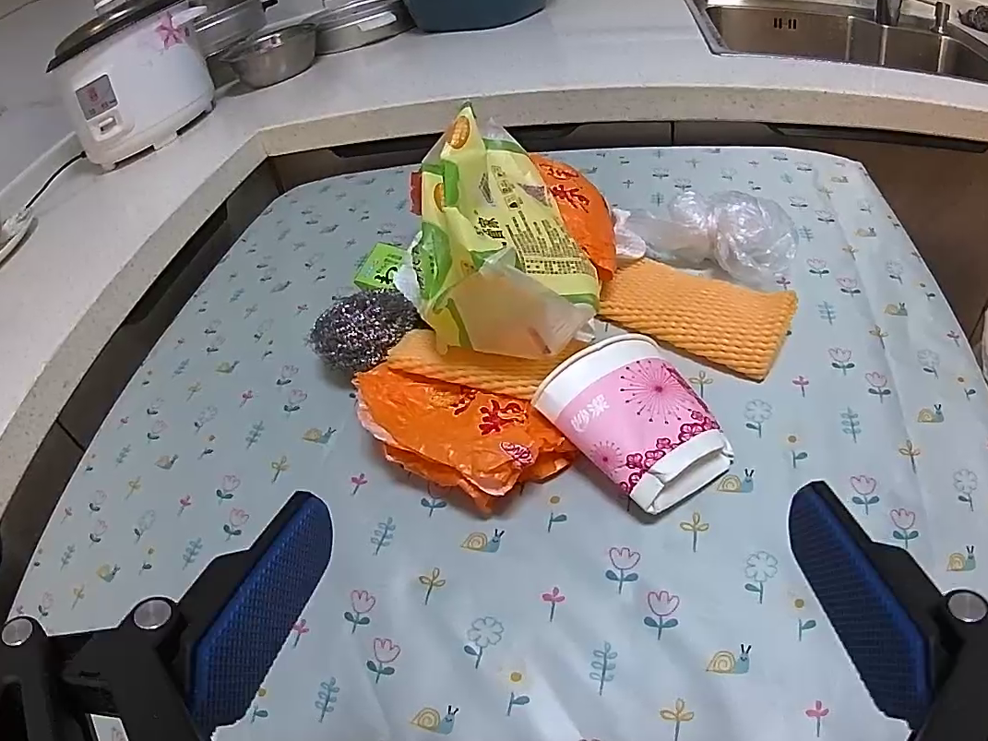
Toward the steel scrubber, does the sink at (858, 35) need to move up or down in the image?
down

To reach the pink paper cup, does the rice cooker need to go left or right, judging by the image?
right

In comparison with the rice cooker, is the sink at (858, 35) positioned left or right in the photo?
right

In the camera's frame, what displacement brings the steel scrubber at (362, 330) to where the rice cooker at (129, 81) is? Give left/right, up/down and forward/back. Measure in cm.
left 46.7 centimetres, up 34.1 centimetres and forward 22.0 centimetres

